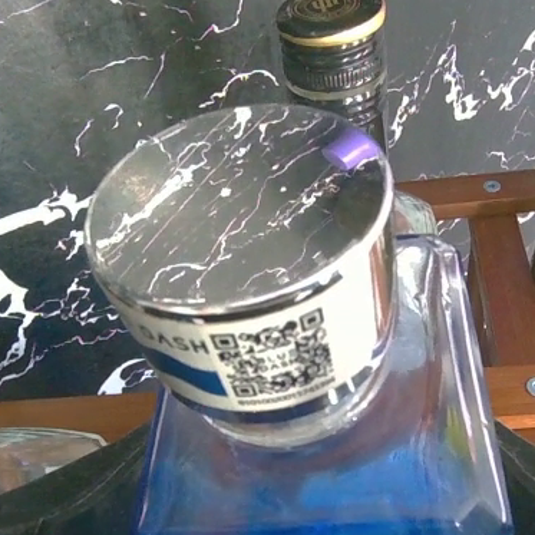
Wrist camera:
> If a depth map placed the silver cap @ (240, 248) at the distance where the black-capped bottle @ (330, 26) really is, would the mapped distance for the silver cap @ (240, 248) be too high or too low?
too high
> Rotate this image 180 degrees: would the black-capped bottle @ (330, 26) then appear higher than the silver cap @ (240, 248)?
no
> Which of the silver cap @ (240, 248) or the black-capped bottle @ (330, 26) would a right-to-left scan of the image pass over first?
the black-capped bottle
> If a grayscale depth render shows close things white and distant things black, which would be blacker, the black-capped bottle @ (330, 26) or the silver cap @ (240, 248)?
the black-capped bottle
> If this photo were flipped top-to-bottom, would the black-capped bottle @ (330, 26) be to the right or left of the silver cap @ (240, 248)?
right
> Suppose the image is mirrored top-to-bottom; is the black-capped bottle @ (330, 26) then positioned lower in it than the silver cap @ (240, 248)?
yes
